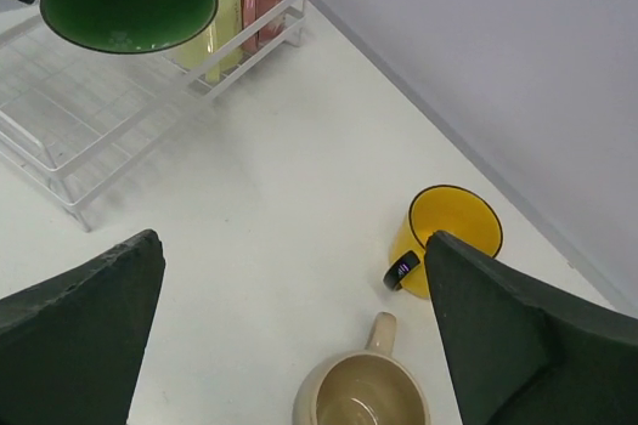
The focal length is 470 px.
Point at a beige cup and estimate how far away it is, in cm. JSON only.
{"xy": [361, 417], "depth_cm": 40.1}
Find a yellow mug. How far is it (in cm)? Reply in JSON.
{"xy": [447, 208], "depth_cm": 47.3}
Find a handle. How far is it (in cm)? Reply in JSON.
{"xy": [379, 344], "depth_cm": 37.1}
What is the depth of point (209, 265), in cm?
47.6
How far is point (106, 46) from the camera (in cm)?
30.9
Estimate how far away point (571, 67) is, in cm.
47.3
